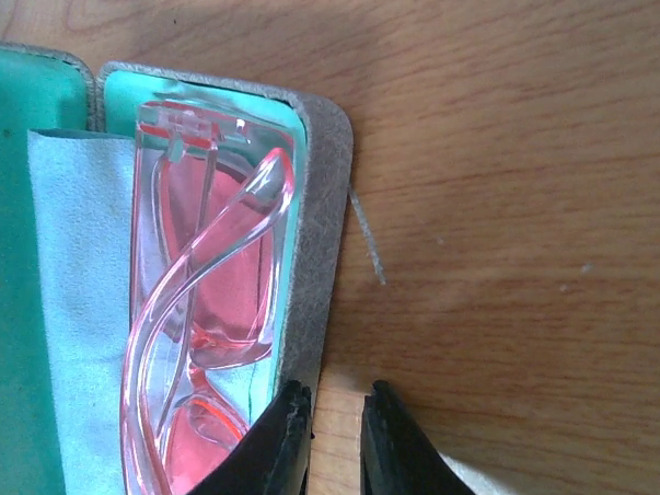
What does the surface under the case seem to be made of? It seems to be made of wood, or something with a wood-grain finish.
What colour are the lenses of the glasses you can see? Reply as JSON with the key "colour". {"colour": "pink"}
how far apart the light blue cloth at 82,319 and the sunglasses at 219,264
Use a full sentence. The vector from the light blue cloth at 82,319 to the sunglasses at 219,264 has a length of 1.8 inches.
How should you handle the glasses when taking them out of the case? Grip them gently by the frame and avoid touching the lenses, so you don't scratch them or bend the arms.
